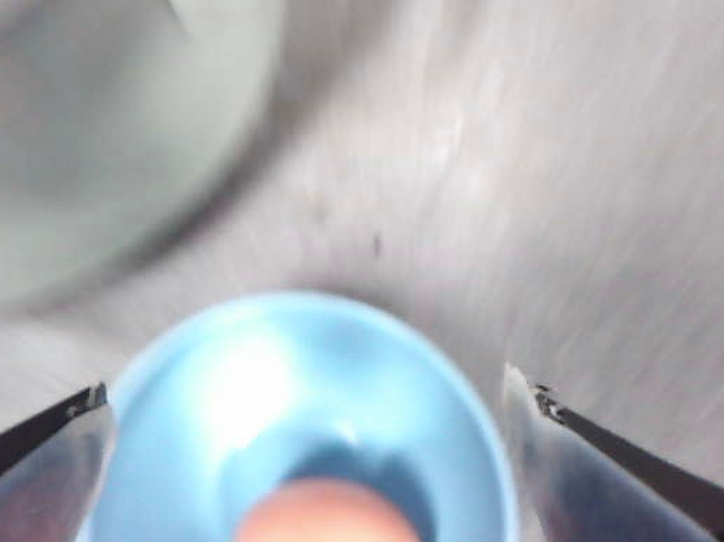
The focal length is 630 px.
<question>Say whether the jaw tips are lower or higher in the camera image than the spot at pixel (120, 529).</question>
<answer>The jaw tips are higher in the camera image.</answer>
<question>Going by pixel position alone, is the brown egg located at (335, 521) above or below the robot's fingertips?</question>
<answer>The brown egg located at (335, 521) appears below the robot's fingertips in the picture.</answer>
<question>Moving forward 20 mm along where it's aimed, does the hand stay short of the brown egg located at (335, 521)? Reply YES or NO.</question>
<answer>YES</answer>
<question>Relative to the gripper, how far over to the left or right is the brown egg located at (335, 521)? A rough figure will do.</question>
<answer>Probably 7 mm to the right.</answer>
